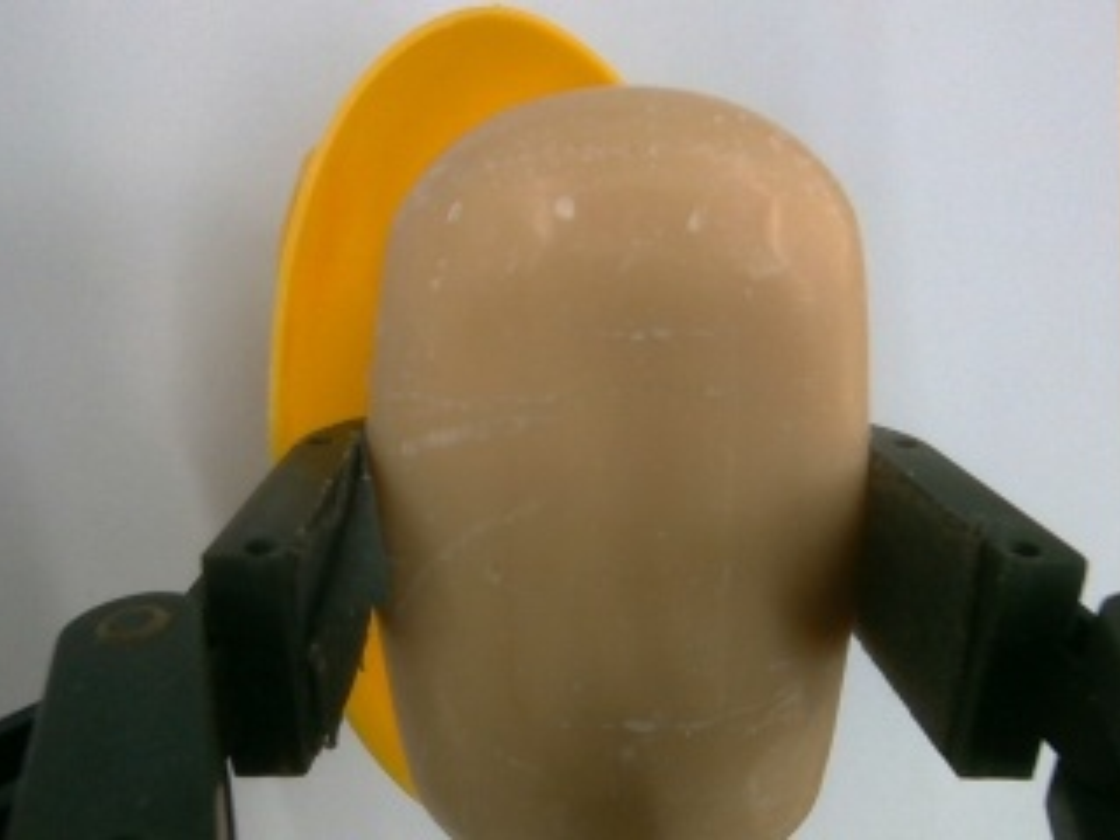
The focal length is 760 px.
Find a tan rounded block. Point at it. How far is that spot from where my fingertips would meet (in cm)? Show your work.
Where the fingertips would meet: at (591, 463), depth ≈ 11.2 cm
Tan rounded block: at (617, 414), depth ≈ 7.5 cm
Forward = object depth − fingertip depth = 7.5 − 11.2 = -3.7 cm
Right of the fingertips ≈ 0.0 cm
Down from the fingertips ≈ -0.7 cm
Distance = √(forward² + right² + down²) = √((-3.7)² + 0.0² + (-0.7)²) = 3.8 cm
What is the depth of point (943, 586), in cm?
7.5
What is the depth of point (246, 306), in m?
0.154
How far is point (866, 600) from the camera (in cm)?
8.9
